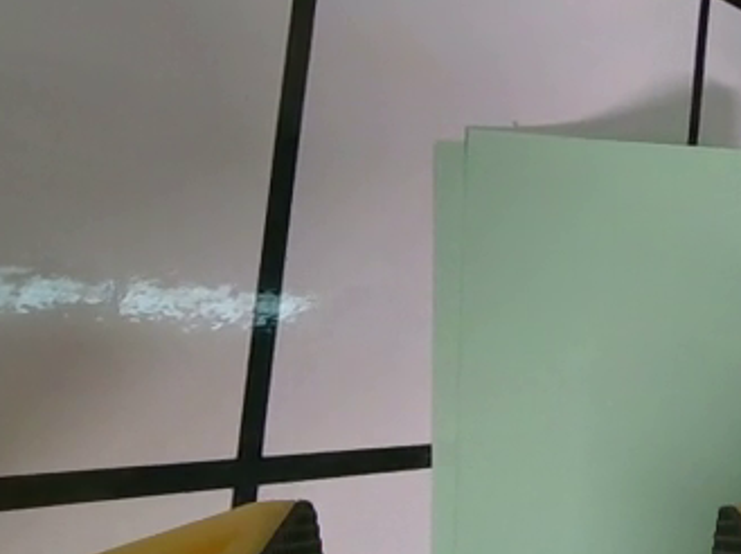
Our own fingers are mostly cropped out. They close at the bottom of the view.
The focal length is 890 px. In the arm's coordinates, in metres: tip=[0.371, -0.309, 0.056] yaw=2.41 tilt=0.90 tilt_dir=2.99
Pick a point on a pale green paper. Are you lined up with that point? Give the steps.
Pale green paper: at (622, 280)
Spot straight below the gripper: (275, 455)
Error right in the picture ≈ 0.078 m
Error up in the picture ≈ 0.021 m
Picture right, in the arm's axes = (cos(yaw), sin(yaw)) = (cos(2.41), sin(2.41)) = (-0.744, 0.668)
Picture up, in the arm's axes = (-sin(yaw), cos(yaw)) = (-0.668, -0.744)
Move = error right × picture right + error up × picture up = 0.078 × (-0.744, 0.668) + 0.021 × (-0.668, -0.744) = (-0.072, 0.036) m
Goal = tip + move = (0.371, -0.309) + (-0.072, 0.036) = (0.299, -0.273) m
Distance to move = √((-0.072)² + 0.036²) = 0.080 m
Lined up (within 0.02 m)? 0.080 ≥ 0.02, so no
